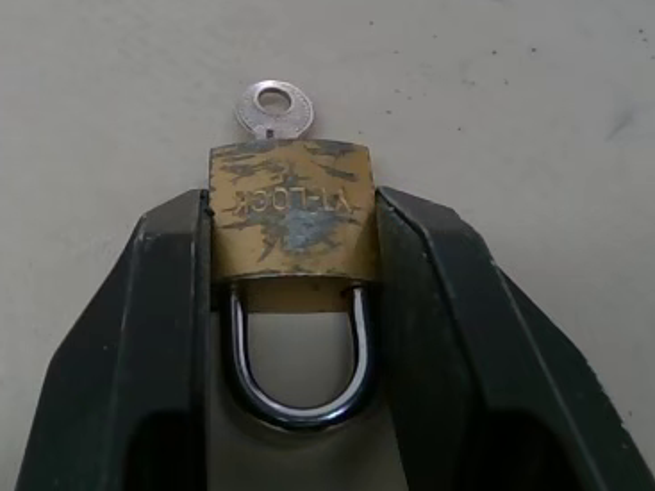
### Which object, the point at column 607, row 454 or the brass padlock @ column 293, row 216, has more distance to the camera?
the brass padlock @ column 293, row 216

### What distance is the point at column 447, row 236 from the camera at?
roughly 8.6cm

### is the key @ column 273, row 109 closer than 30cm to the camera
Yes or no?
yes

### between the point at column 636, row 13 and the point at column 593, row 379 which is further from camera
the point at column 636, row 13

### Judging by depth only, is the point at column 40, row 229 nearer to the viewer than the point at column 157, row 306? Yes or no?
no

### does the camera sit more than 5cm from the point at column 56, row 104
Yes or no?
yes

